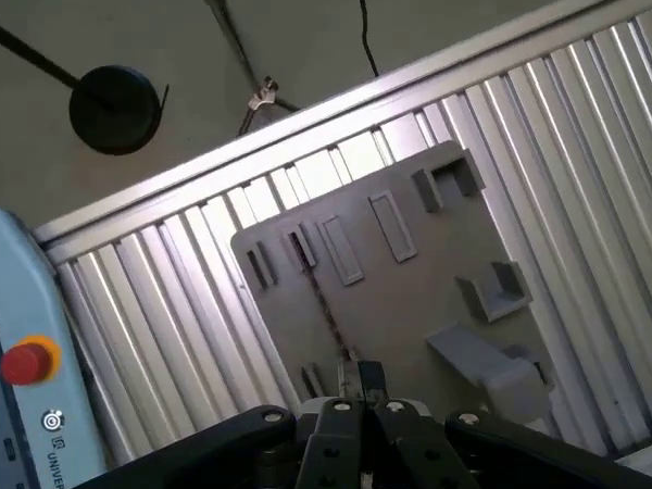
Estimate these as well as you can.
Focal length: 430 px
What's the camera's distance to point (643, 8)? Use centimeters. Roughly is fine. 36 centimeters
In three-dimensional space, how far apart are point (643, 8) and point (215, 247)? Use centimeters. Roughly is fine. 41 centimeters
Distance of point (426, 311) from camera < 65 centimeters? yes
